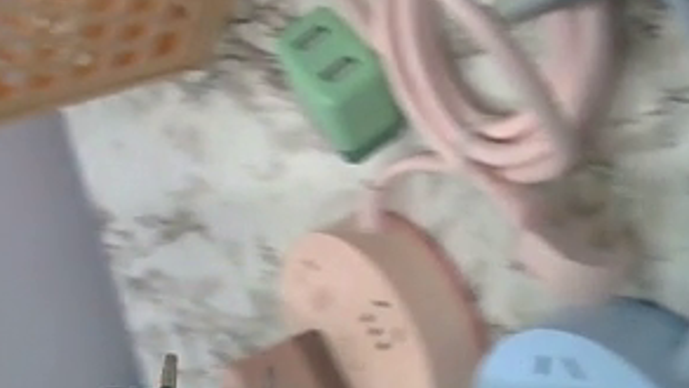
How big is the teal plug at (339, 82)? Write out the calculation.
Actual size ≈ 5.6 cm
Endpoints: (297, 18), (382, 146)
Size in pixels = √((382 − 297)² + (146 − 18)²) = 154 px
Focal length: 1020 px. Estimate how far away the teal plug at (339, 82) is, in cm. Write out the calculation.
Distance = focal length × actual size ÷ size in pixels = 1020 × 5.6 ÷ 154 = 37.1 cm
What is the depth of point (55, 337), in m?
0.778
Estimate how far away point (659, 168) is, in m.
0.295
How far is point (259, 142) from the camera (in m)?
0.495
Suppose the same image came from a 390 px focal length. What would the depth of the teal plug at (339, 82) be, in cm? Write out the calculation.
Distance = focal length × actual size ÷ size in pixels = 390 × 5.6 ÷ 154 = 14.2 cm
